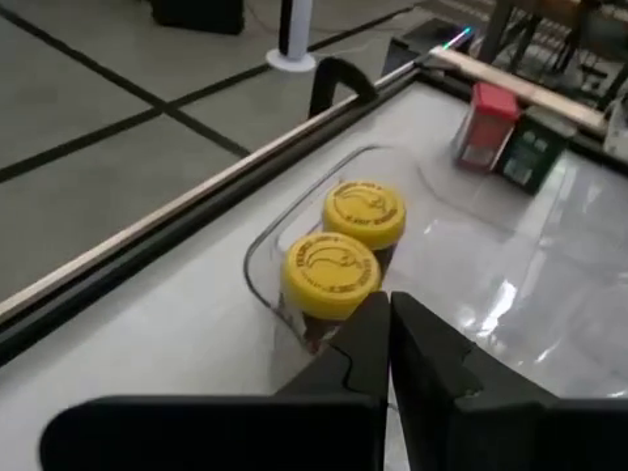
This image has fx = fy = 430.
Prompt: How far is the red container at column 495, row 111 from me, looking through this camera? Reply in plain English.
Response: It's about 42.8 cm away.

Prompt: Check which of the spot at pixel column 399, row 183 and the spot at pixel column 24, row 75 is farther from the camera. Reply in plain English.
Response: Looks like the spot at pixel column 24, row 75.

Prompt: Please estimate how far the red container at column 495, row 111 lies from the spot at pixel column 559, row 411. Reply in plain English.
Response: About 45.3 cm apart.

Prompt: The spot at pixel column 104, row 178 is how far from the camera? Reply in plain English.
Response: It's 165.2 cm away.

